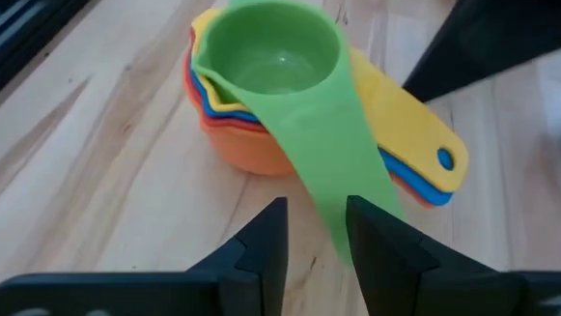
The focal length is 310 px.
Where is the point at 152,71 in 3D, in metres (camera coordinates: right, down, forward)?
(-0.091, -0.061, 0.223)

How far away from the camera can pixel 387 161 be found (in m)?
0.122

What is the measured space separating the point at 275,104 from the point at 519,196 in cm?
16.2

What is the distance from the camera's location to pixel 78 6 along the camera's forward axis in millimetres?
250

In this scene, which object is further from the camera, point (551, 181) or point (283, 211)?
point (551, 181)

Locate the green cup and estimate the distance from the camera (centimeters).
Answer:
(276, 60), 15.7 centimeters

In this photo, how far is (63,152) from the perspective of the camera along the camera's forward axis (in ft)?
0.616

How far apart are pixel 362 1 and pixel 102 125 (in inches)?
9.18

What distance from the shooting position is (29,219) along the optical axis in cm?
16.7

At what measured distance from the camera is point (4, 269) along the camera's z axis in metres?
0.155

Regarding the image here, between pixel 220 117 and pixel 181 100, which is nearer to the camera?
pixel 220 117

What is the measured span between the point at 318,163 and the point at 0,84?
0.224m

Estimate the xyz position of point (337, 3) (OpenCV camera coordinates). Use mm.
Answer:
(50, -136, 272)

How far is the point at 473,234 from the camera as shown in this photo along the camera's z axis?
167mm

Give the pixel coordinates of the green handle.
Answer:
(328, 173)

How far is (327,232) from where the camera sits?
167mm

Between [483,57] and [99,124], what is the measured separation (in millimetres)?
217

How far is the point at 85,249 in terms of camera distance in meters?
0.160

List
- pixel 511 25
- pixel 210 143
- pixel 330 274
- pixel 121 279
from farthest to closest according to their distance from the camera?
pixel 210 143 → pixel 330 274 → pixel 511 25 → pixel 121 279
